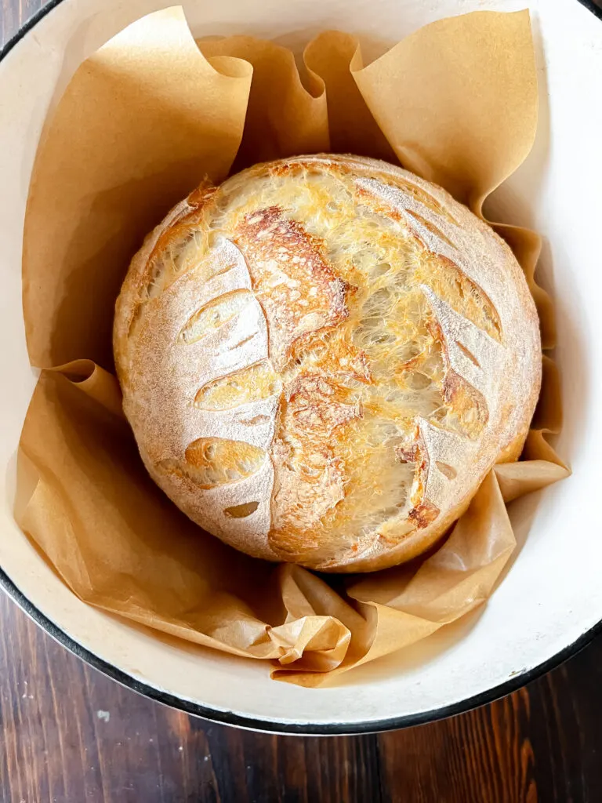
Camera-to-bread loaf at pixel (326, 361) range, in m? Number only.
0.504
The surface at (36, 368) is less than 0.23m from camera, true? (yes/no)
No
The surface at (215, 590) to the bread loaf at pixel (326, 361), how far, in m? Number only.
0.139
